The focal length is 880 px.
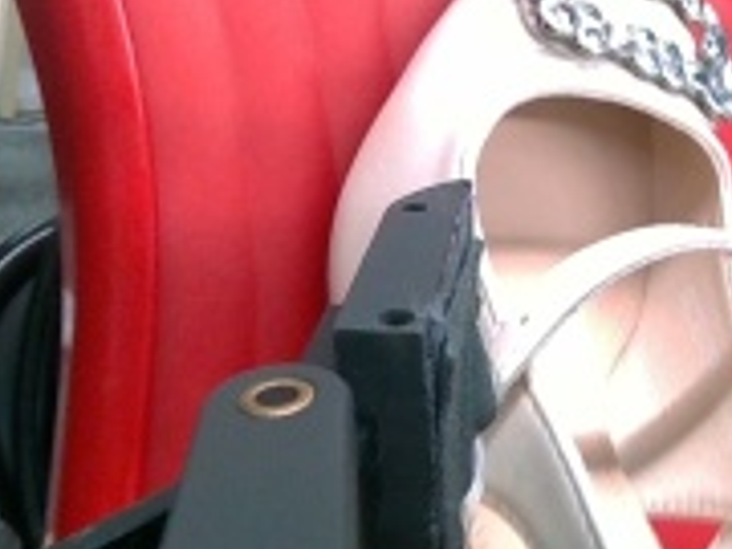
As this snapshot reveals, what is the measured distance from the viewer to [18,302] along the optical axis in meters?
0.332

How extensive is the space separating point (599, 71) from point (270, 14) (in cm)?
6.8

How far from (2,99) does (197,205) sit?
1.604 m

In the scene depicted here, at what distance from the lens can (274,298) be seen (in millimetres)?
173

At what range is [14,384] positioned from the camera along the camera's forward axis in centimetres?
32.6

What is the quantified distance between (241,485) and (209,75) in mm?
120

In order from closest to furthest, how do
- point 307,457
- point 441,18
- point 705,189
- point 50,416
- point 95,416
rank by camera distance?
point 307,457 < point 95,416 < point 705,189 < point 441,18 < point 50,416

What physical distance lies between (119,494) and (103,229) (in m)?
0.044

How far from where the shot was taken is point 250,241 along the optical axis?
0.171 metres

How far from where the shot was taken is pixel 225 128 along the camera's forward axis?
17.2 cm

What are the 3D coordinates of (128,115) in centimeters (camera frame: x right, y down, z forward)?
(-4.0, -2.7, 16.0)

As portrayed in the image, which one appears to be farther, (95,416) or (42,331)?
(42,331)

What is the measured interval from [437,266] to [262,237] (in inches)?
3.35

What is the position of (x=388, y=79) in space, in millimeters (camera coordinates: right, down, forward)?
(5, -43, 193)

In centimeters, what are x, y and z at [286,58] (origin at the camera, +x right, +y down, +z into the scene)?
(-1.5, -4.4, 18.2)

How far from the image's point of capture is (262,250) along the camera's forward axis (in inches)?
6.79

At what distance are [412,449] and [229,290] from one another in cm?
9.1

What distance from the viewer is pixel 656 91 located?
0.580 feet

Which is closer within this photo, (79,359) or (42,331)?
(79,359)

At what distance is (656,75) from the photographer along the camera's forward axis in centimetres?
17.6

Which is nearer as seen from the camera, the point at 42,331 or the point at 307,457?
the point at 307,457

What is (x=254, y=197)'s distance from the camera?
173 mm

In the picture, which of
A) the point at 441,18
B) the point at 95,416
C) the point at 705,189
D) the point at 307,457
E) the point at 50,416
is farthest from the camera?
the point at 50,416
